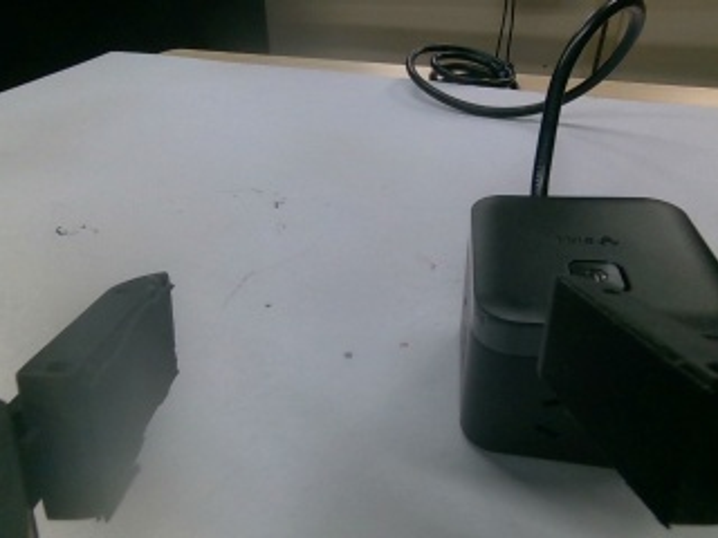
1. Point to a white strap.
I can't see the white strap here.
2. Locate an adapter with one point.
(580, 263)
